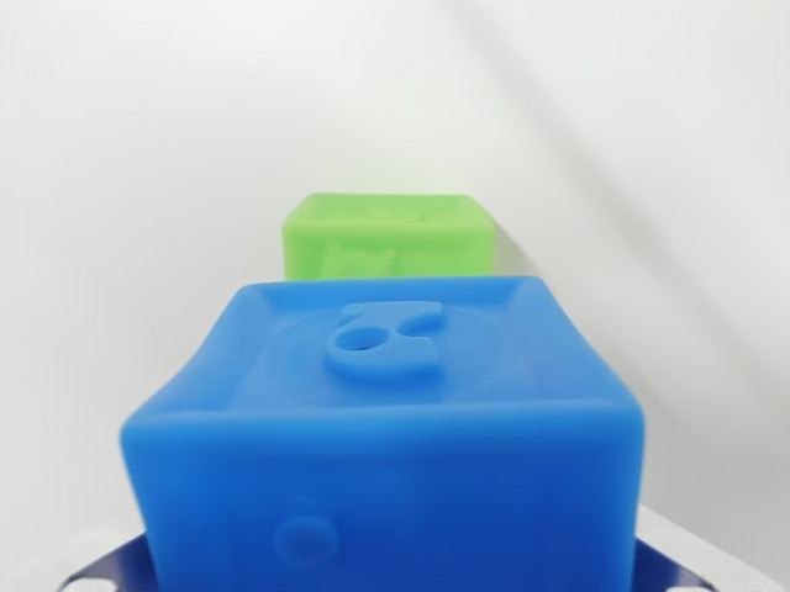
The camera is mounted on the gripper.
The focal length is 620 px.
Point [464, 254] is 5.3 centimetres above the tabletop.
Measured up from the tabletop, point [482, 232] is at 5.3 centimetres.
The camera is 20.7 centimetres above the tabletop.
